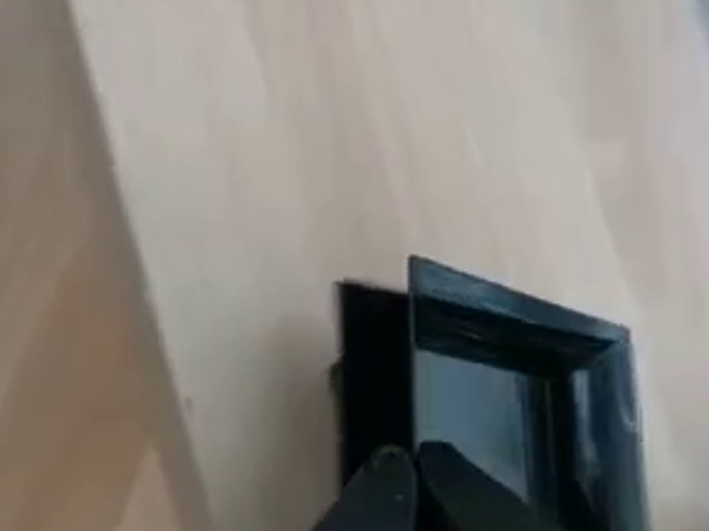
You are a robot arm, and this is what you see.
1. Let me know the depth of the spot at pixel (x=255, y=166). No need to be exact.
14 cm.
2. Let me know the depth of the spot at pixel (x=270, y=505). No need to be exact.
12 cm.
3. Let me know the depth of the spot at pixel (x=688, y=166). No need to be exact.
23 cm.
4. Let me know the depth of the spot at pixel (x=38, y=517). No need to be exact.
23 cm.
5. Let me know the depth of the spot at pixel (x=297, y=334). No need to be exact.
13 cm.
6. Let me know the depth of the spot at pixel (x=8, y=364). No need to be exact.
24 cm.
